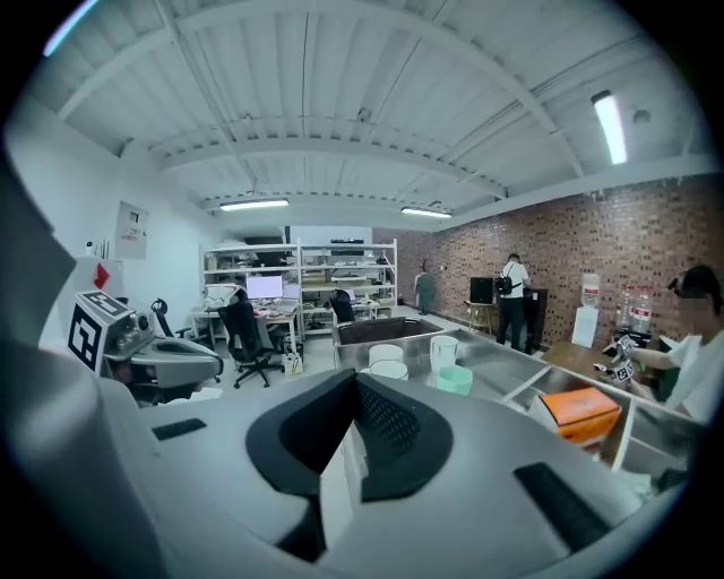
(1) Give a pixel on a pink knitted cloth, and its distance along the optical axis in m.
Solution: I can't see the pink knitted cloth here.
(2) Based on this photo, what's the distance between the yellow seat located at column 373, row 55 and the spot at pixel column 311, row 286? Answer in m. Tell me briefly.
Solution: This image doesn't seem to have a yellow seat in it.
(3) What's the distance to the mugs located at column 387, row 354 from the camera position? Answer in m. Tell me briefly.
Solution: Roughly 0.4 m from the viewpoint.
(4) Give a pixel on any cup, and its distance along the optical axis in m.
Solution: column 455, row 380, 0.3 m
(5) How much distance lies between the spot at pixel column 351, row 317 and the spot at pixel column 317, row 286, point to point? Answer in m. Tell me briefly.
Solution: approx 1.3 m
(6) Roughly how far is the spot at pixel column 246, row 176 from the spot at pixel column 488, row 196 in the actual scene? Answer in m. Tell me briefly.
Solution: approx 4.5 m
